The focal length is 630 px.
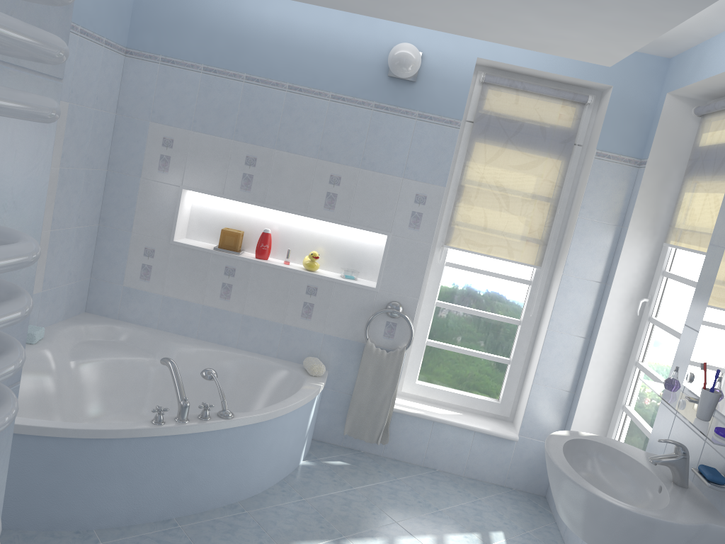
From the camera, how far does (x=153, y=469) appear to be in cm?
264

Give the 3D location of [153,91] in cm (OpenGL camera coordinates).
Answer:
(-122, 105, -365)

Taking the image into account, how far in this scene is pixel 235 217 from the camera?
391 cm

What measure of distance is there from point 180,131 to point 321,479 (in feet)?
7.00

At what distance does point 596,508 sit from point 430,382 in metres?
2.04

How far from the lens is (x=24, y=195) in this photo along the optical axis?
631mm

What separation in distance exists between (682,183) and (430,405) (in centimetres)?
191

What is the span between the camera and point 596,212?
139 inches

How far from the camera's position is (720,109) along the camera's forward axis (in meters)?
3.00

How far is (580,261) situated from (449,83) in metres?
1.25

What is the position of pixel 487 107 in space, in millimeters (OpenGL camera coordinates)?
(730, 962, -3669)

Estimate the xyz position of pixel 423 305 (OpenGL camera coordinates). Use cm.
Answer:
(38, -21, -388)

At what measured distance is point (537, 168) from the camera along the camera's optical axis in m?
3.69

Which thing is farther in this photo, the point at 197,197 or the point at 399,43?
the point at 197,197

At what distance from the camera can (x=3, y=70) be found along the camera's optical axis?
1.84 feet

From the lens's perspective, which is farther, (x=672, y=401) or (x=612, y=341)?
(x=612, y=341)

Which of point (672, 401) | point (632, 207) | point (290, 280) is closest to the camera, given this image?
point (672, 401)

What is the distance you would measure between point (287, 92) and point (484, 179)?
125cm

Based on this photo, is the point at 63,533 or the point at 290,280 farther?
the point at 290,280

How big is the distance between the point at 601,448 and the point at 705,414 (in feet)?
1.62

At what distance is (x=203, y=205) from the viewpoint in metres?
3.91

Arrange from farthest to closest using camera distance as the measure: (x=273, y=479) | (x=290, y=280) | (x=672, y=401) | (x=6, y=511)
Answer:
1. (x=290, y=280)
2. (x=273, y=479)
3. (x=6, y=511)
4. (x=672, y=401)

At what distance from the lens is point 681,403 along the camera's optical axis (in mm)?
2186
